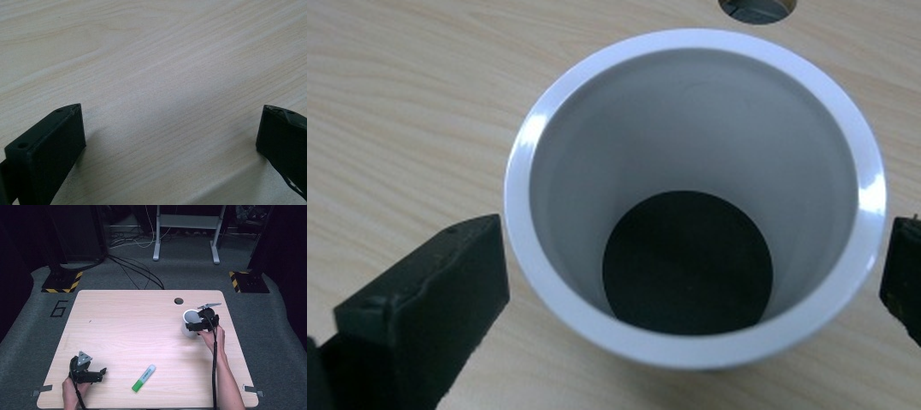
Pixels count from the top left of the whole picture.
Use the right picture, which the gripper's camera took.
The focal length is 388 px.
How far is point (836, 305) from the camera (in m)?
0.095
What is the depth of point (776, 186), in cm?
15.5
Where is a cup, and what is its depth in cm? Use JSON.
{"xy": [694, 193], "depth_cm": 18.7}
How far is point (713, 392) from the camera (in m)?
0.155
